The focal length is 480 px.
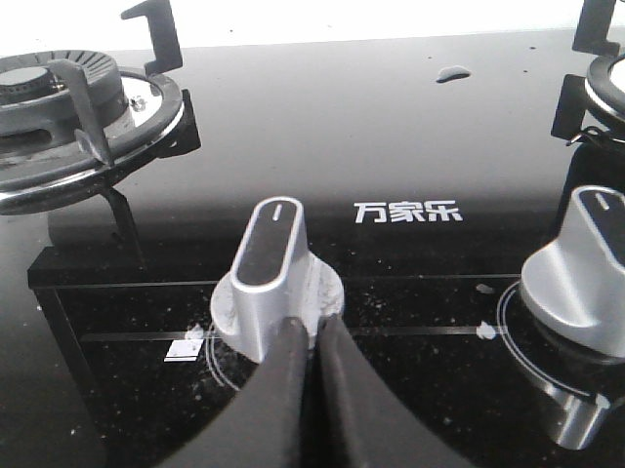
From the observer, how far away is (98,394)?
0.155 meters

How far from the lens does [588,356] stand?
0.149 metres

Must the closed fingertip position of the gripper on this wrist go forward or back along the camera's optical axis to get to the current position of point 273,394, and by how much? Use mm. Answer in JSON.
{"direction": "back", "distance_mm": 38}

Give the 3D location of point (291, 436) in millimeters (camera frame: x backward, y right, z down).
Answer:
(-68, -3, 31)

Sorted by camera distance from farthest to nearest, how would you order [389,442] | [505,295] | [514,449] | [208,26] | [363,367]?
[208,26], [505,295], [514,449], [363,367], [389,442]

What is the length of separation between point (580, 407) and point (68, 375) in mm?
159

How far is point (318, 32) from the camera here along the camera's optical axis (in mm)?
534

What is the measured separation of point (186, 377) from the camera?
15.7 centimetres

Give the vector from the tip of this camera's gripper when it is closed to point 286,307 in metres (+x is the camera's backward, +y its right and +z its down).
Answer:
(-0.020, -0.007, -0.007)

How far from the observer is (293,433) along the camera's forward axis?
6.9 cm

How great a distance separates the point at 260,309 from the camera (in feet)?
0.432

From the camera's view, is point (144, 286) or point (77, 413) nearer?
point (77, 413)

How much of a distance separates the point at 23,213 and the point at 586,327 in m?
0.253

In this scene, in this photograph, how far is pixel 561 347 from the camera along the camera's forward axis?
15.3 cm

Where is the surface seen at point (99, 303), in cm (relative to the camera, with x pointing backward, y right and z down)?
(-18.8, -8.3, 3.5)

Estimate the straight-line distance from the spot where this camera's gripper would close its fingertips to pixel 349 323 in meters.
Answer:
0.056

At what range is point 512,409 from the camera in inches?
5.54

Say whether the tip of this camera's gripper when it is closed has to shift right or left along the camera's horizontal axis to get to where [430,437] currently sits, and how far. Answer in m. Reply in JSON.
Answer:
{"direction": "right", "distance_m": 0.017}

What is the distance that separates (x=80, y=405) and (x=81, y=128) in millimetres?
180

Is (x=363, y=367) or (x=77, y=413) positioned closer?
(x=363, y=367)

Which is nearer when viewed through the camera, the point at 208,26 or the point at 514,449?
the point at 514,449

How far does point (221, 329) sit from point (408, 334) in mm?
64

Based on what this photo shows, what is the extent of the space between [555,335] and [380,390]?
0.098 m

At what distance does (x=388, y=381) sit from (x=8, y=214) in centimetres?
21.0

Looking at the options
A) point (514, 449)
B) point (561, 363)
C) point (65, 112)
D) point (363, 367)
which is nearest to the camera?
point (363, 367)

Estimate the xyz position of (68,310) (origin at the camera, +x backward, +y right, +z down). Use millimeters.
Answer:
(-186, -94, 37)

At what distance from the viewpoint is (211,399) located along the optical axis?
0.491ft
